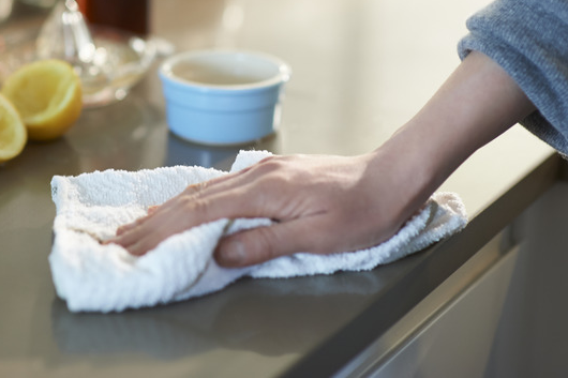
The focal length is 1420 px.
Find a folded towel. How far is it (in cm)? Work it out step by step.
Pixel: (190, 247)
Endpoints: (55, 241), (466, 222)
Size in pixels = √((466 - 55)² + (241 - 222)²) = 411 px
Real size ≈ 24.3 cm
Depth = focal length · real size / size in pixels = 1420 · 24.3 / 411 = 84.0 cm
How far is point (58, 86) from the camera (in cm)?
106.3
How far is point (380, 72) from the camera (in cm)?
123.6
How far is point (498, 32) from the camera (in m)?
0.866
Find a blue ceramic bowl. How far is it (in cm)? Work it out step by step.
Pixel: (223, 95)
Endpoints: (164, 95), (282, 94)
Size in pixels = √((282 - 164)² + (95 - 94)²) = 118 px
Real size ≈ 8.7 cm
Depth = focal length · real size / size in pixels = 1420 · 8.7 / 118 = 104.7 cm
